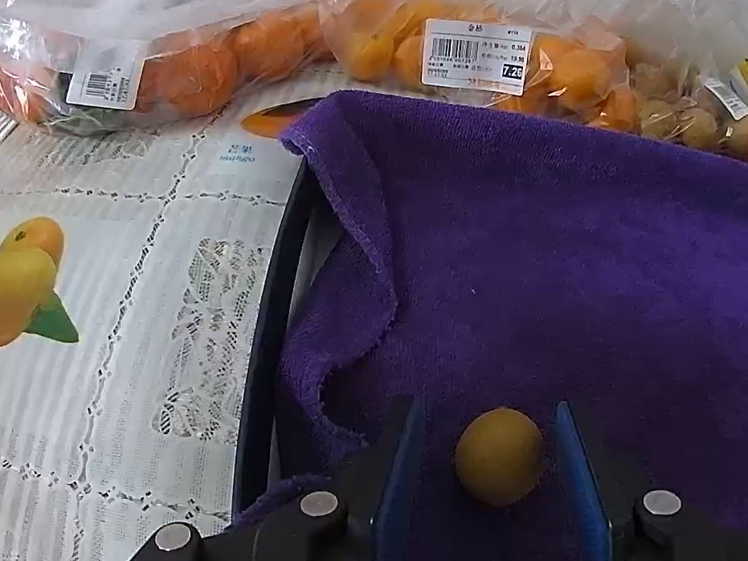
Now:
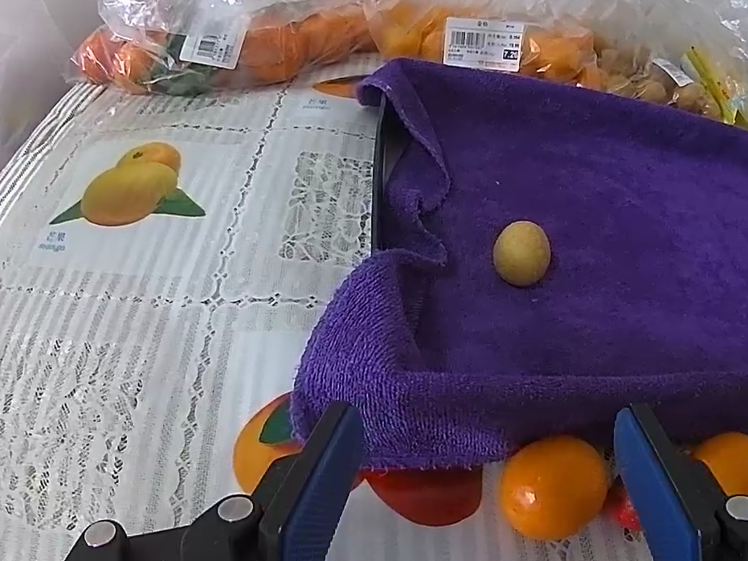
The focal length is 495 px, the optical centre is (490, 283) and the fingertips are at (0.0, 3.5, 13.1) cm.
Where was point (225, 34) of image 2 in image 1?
[119, 66]
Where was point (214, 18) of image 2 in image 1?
[105, 46]
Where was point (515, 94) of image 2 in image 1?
[510, 142]
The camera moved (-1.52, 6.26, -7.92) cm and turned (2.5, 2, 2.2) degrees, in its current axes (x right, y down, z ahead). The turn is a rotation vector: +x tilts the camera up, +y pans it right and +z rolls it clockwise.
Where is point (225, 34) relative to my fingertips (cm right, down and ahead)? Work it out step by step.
In image 1: (119, 66)
Lens distortion: too large to triangulate
Depth by eye ≈ 23.2 cm
Right of the camera ≈ -15.5 cm
Down from the camera ≈ -14.5 cm
From the fingertips = (right, down, depth) − fingertips = (-15.5, -14.5, 23.2) − (0.0, 3.5, 13.1) = (-15.5, -18.0, 10.1) cm
Between the fingers? no
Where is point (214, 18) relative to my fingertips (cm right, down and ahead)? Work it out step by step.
In image 1: (105, 46)
Lens distortion: too large to triangulate
Depth by eye ≈ 22.3 cm
Right of the camera ≈ -16.0 cm
Down from the camera ≈ -15.3 cm
From the fingertips = (right, down, depth) − fingertips = (-16.0, -15.3, 22.3) − (0.0, 3.5, 13.1) = (-16.0, -18.8, 9.2) cm
Between the fingers? no
